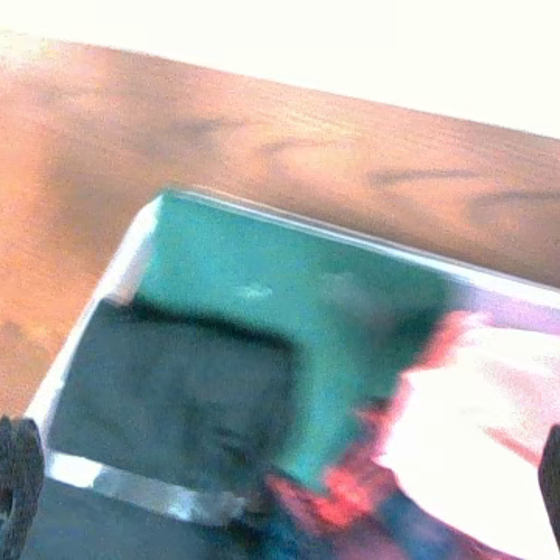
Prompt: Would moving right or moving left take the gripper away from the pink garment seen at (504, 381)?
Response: left

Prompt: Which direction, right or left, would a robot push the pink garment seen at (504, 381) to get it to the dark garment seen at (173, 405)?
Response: left

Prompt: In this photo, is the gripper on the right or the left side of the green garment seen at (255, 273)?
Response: right

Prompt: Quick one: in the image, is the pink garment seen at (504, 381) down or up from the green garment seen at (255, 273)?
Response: down

